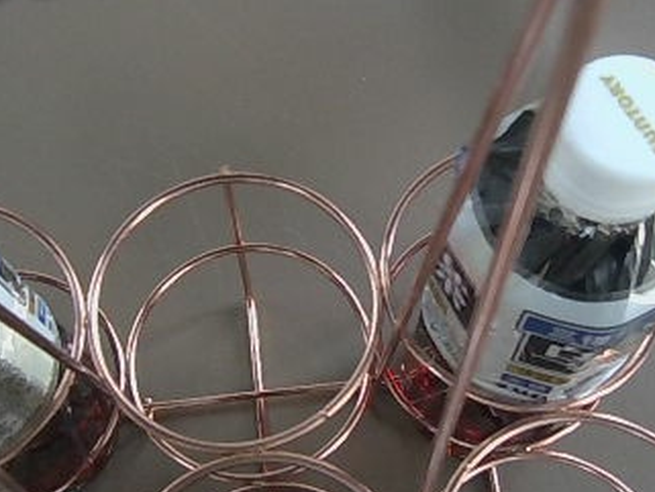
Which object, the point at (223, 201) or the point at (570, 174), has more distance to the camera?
point at (223, 201)

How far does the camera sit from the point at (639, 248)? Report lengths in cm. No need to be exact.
21

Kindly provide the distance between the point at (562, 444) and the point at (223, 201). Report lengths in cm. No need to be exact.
18

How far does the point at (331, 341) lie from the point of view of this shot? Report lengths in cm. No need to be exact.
39

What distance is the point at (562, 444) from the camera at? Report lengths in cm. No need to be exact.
38

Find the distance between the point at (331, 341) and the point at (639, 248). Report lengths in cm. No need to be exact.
20

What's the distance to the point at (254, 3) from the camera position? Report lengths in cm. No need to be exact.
46

